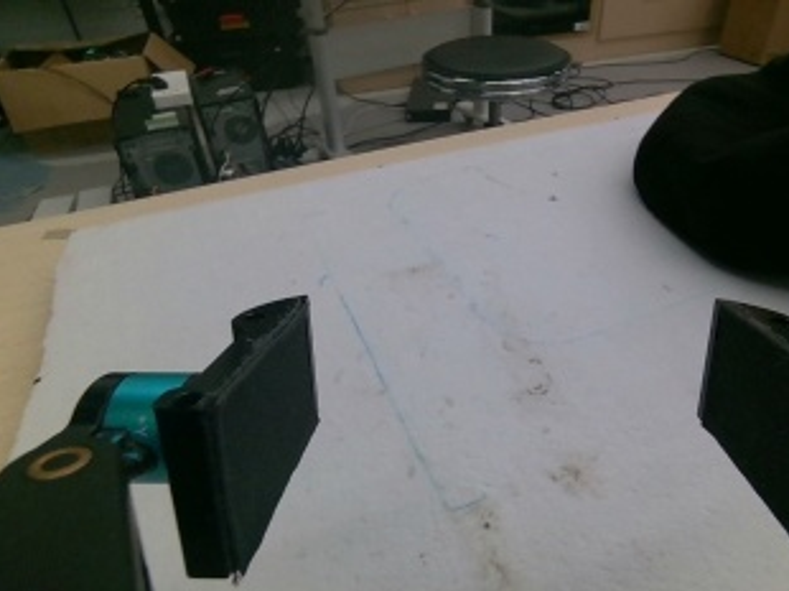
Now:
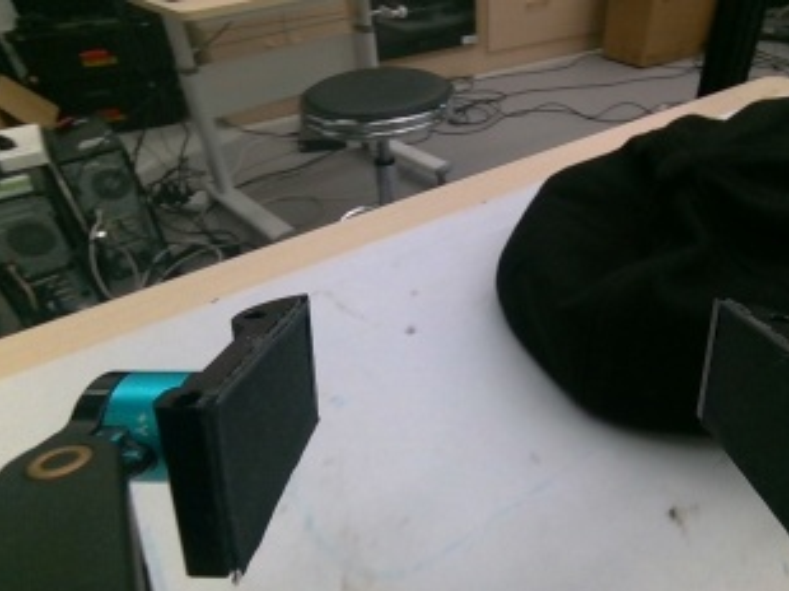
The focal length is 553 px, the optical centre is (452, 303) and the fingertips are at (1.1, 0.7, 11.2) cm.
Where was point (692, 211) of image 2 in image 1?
out of view
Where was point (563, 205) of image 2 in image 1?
[704, 101]
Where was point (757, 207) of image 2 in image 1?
out of view
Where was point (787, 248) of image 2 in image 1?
out of view
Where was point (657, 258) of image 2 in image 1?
out of view
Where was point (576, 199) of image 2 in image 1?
[716, 99]
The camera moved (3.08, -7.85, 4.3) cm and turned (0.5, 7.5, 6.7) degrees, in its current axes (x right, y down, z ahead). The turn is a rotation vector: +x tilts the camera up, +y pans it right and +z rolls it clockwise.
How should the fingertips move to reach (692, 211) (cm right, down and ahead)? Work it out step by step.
Same point in image 1: out of view, so can't triangulate
Depth by eye ≈ 23.4 cm
Right of the camera = (x − centre x) × depth / focal length = (692 − 452) × 23.4 / 553 = 10.2 cm
Down from the camera = (y − centre y) × depth / focal length = (211 − 303) × 23.4 / 553 = -3.9 cm
From the fingertips = (right, down, depth) − fingertips = (10.2, -3.9, 23.4) − (1.1, 0.7, 11.2) = (9.1, -4.6, 12.2) cm
Between the fingers? no
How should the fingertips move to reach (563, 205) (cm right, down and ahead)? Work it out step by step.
Same point in image 1: (704, 101)
Lens distortion: small
Corrected for the turn = (704, 101) rotated by (-0.5, -7.5, -6.7) degrees = (597, 93)
Disparity in y = 93 − 205 = -112 px
Pixels from centre = 93 − 303 = -210 px
Depth = (focal length × move down − pixels from centre × move ahead) / disparity = (553 × (-7.85) − (-210) × 4.3) / (-112) = (-4341.05 − (-903)) / (-112) = -3438.05 / (-112) = 30.7 cm
Right of the camera = (x − centre x) × depth / focal length = (563 − 452) × 30.7 / 553 = 6.2 cm
Down from the camera = (y − centre y) × depth / focal length = (205 − 303) × 30.7 / 553 = -5.4 cm
From the fingertips = (right, down, depth) − fingertips = (6.2, -5.4, 30.7) − (1.1, 0.7, 11.2) = (5.1, -6.1, 19.5) cm
Between the fingers? no
